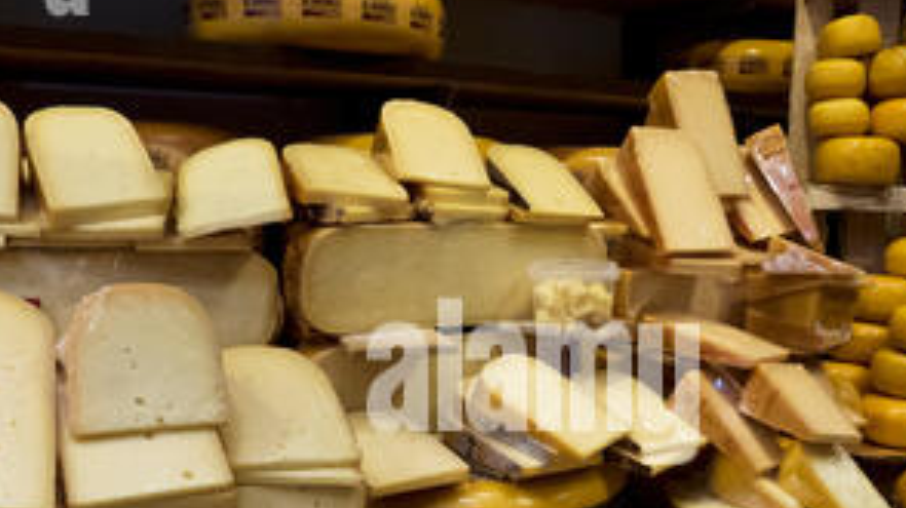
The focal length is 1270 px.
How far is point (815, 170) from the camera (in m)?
1.679
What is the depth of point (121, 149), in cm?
118.6
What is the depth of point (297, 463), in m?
1.041
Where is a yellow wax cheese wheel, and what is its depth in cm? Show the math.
Location: (858, 161)
Opposite edges: (815, 161), (898, 161)
Apparent span = 898 - 815 = 83 px
Physical span ≈ 10.5 cm
Depth = focal length · physical span / apparent span = 1270 · 10.5 / 83 = 160.7 cm
